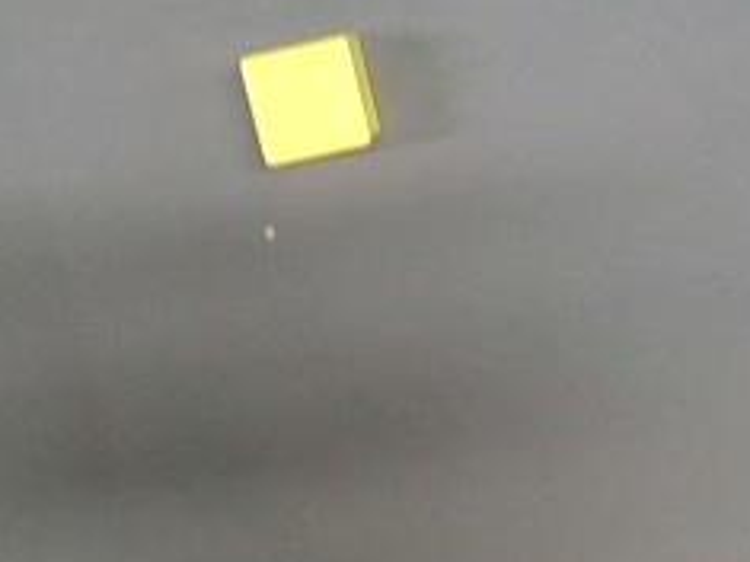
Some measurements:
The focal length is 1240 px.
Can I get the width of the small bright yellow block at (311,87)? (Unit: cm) Maybe 5.4cm.
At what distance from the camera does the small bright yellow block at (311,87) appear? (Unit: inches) Roughly 21.8in.
